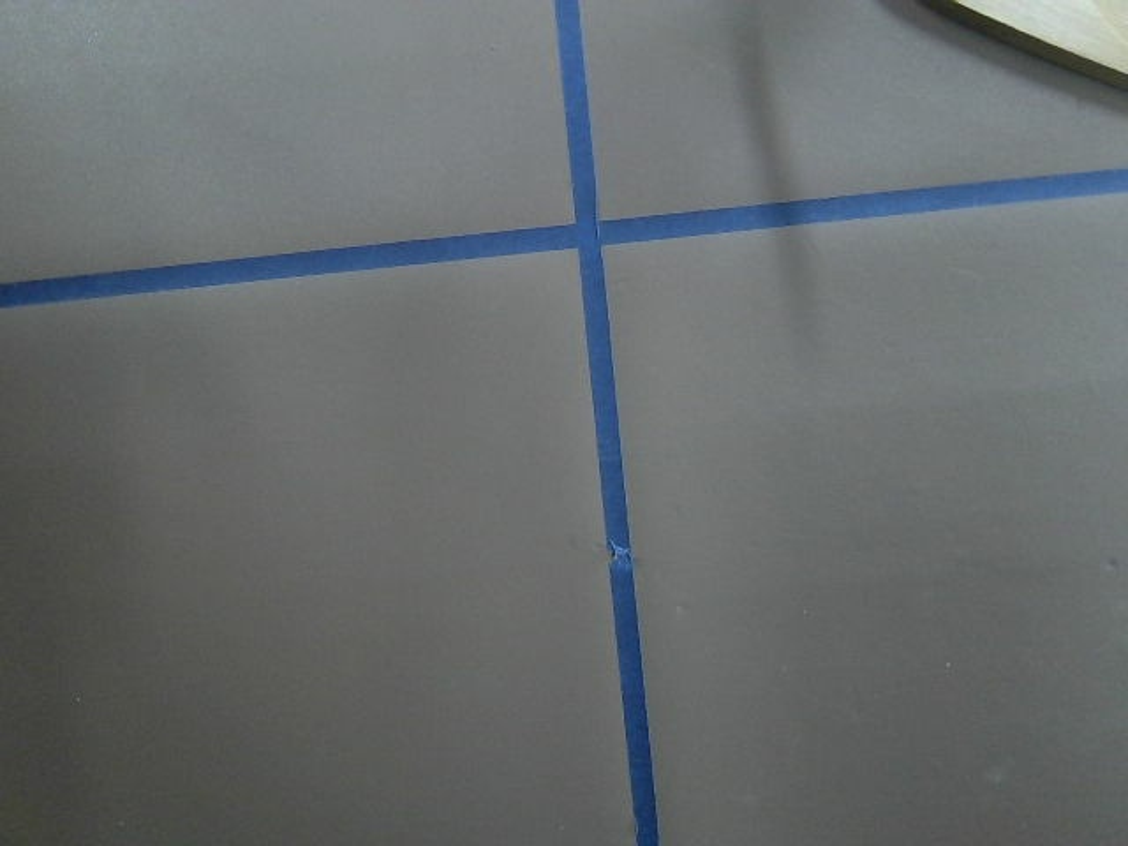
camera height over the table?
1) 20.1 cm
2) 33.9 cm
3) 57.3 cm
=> 2)
